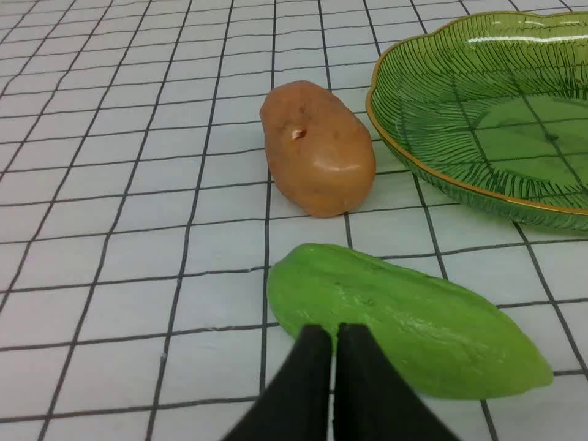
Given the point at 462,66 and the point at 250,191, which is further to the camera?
the point at 462,66

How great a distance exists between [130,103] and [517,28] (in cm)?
31.4

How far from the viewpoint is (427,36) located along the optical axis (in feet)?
1.387

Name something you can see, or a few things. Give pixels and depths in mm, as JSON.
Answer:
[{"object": "green plate", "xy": [418, 141], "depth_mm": 380}, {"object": "potato", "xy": [319, 147], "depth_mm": 297}]

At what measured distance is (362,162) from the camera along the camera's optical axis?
0.984ft

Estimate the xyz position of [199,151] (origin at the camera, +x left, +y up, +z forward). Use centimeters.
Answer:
(6.8, 5.0, 40.5)

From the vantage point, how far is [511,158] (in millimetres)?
360

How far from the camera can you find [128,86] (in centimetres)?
49.3

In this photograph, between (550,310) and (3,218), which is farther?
(3,218)

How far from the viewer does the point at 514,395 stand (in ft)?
0.771

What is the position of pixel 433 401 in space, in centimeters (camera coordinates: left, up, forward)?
(-6.1, -7.9, 23.8)

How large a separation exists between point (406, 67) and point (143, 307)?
0.257m

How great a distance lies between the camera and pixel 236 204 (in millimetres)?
354

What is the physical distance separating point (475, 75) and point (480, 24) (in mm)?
38

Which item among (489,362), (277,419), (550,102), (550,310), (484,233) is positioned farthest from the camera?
(550,102)

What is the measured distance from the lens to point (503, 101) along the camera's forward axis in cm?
41.1

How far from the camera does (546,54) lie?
0.420 metres

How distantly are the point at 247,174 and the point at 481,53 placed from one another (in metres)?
0.209
